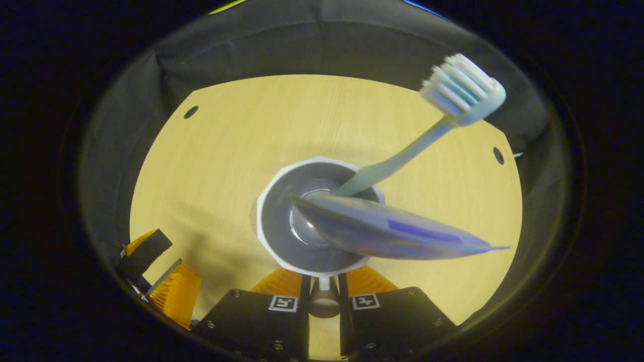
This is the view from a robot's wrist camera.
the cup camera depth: 101 millimetres.
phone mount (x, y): Not in the image.
